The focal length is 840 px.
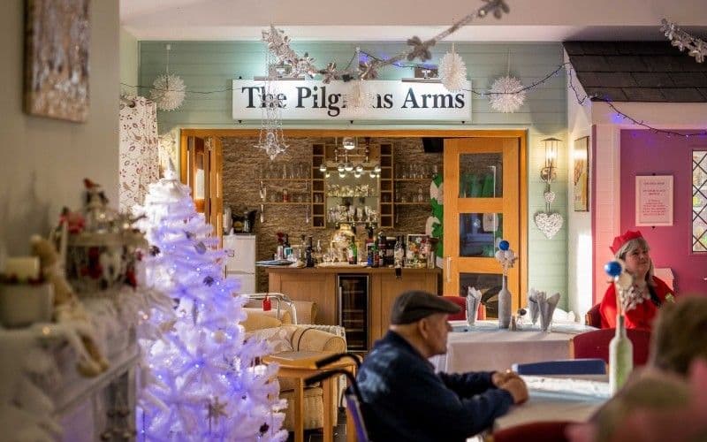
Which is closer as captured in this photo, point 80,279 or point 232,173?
point 80,279

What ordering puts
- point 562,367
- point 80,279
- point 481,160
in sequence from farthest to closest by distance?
point 481,160
point 562,367
point 80,279

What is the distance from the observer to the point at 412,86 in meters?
8.16

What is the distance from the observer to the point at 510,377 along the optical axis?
3.53 metres

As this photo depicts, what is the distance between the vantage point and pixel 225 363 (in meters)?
5.00

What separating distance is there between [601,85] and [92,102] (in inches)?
204

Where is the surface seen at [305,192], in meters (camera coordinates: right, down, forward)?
(-0.78, -0.46, 13.55)

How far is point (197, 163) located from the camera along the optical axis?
28.0 ft

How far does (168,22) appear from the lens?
7594mm

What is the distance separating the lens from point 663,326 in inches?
80.9

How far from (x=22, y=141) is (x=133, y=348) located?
0.97 metres

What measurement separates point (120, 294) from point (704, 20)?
6207mm

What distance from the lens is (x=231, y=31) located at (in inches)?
307

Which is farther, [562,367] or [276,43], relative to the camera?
[276,43]

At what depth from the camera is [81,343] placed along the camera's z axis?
2525 mm

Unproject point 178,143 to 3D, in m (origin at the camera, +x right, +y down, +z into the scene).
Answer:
(-1.72, -0.76, 8.26)

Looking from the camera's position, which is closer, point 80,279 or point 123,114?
point 80,279

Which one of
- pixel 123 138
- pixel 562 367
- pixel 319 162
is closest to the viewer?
pixel 562 367

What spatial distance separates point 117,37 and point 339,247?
7424 mm

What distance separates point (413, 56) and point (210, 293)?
5.99 feet

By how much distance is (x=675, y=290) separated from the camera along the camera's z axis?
7.72 metres

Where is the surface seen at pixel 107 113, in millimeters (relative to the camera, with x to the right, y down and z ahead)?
(-1157, -505, 3957)

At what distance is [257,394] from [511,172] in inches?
168
